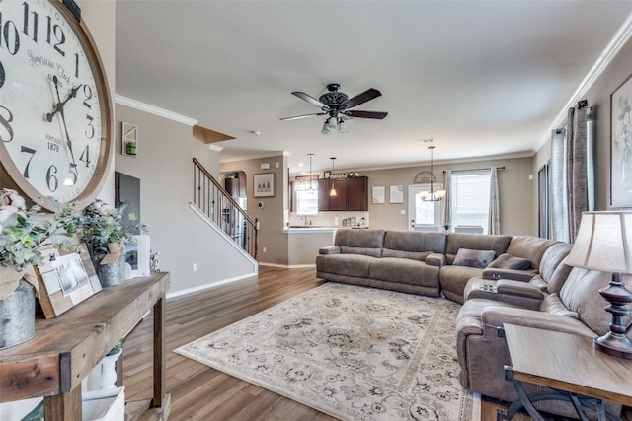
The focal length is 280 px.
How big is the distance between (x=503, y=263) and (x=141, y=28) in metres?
4.49

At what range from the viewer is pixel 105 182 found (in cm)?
130

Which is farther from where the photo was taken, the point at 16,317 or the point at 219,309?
the point at 219,309

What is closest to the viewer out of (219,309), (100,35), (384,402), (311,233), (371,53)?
(100,35)

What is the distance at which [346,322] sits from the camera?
3221 mm

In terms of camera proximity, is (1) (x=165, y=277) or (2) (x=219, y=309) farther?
(2) (x=219, y=309)

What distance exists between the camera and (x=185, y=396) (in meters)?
1.94

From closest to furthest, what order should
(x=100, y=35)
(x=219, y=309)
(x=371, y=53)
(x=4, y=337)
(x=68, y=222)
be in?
(x=4, y=337) < (x=68, y=222) < (x=100, y=35) < (x=371, y=53) < (x=219, y=309)

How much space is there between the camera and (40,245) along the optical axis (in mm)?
768

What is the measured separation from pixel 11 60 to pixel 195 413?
1986mm

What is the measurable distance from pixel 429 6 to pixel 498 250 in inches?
144

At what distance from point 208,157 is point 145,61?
3459 millimetres

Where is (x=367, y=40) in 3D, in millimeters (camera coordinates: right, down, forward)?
(420, -1375, 2277)

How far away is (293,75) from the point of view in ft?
9.29

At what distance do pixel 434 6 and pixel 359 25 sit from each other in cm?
51

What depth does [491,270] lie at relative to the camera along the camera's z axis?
332 centimetres

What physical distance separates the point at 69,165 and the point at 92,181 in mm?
122

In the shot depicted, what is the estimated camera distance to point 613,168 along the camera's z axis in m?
2.33

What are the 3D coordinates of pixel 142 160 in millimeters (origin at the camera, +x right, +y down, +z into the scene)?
(-2332, -678, 3785)

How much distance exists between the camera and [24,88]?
913 mm

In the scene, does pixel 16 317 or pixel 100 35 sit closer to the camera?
pixel 16 317

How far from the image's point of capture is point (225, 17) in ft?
6.65

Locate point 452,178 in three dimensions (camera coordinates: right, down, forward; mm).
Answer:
(3593, -830, 7391)
